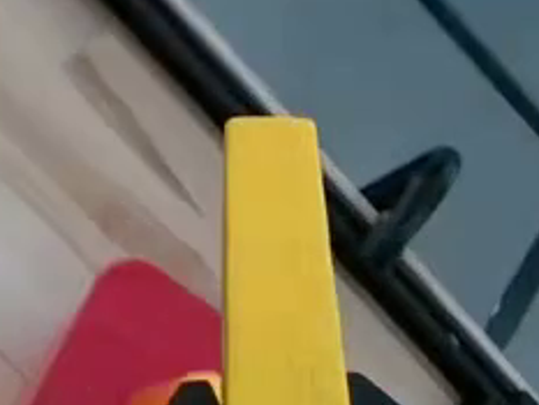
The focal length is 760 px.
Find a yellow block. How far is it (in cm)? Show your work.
Position in the image: (283, 334)
Endpoints: (222, 380), (345, 376)
Span in pixels = √((345 − 222)² + (380 − 376)²) = 123 px
True span ≈ 1.5 cm
Depth = focal length × true span ÷ span in pixels = 760 × 1.5 ÷ 123 = 9.3 cm
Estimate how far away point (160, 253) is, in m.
0.390
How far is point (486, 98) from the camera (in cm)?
183.7
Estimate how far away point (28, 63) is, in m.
0.384
